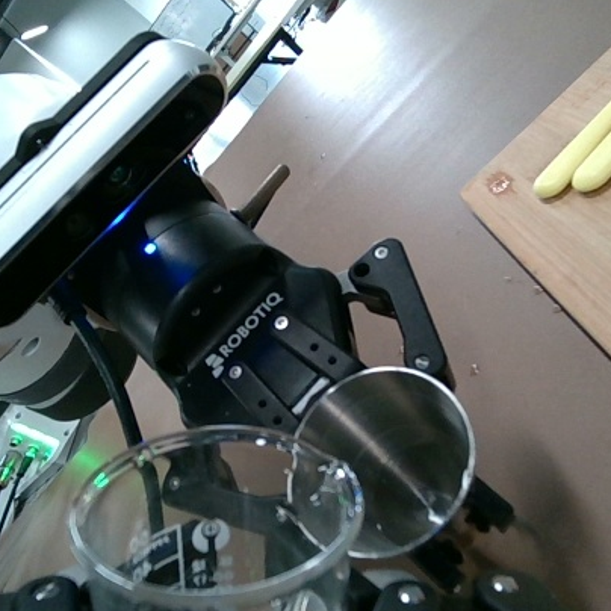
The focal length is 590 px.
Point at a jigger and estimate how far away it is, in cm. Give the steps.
Position in the image: (392, 462)
Endpoints: (358, 372), (432, 537)
Span in the image = √((432 − 358)² + (537 − 372)²) = 181 px
Actual span ≈ 4.9 cm
Distance = focal length × actual span / span in the image = 590 × 4.9 / 181 = 16.0 cm
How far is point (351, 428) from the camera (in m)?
0.177
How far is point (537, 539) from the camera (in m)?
0.237
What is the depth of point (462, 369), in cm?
33.0
